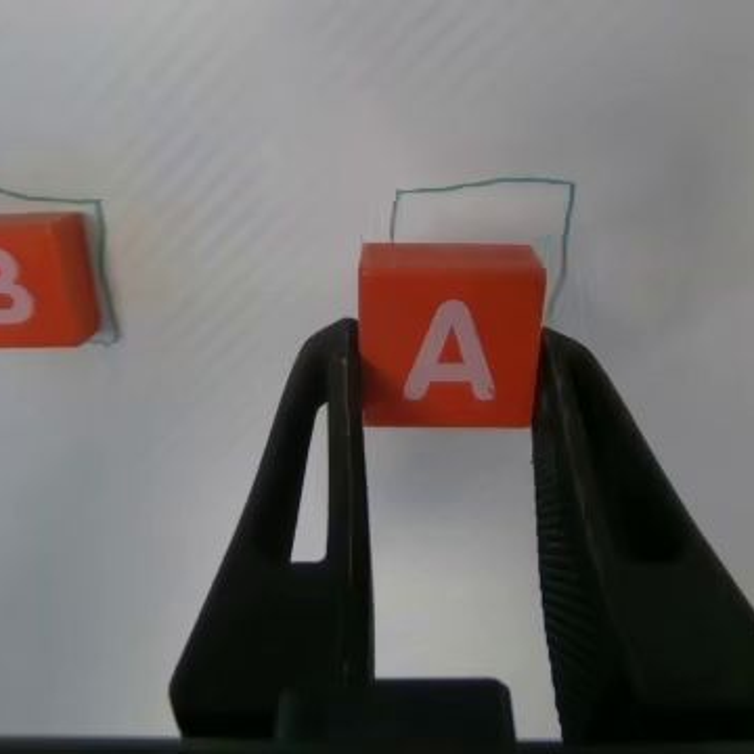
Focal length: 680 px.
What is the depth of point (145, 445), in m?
0.18
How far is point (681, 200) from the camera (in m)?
0.16
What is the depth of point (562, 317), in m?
0.17
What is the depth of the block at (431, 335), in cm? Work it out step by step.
Physical size ≈ 3.0 cm
Edge pixels: (359, 335), (539, 335)
Size in pixels = 539 − 359 = 180 px
Depth = focal length × physical size / size in pixels = 680 × 3.0 / 180 = 11.3 cm
